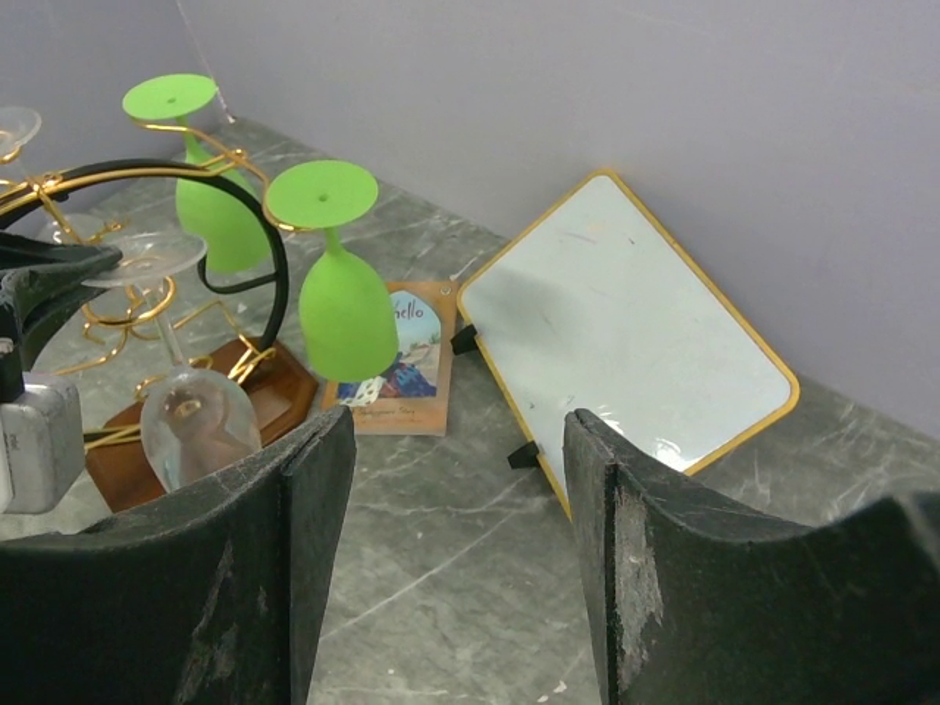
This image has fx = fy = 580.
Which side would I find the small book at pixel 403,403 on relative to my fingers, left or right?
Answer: left
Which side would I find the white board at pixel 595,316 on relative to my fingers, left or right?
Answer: right
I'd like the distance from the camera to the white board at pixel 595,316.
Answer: 21.1 in
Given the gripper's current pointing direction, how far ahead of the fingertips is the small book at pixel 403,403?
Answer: 9.6 in
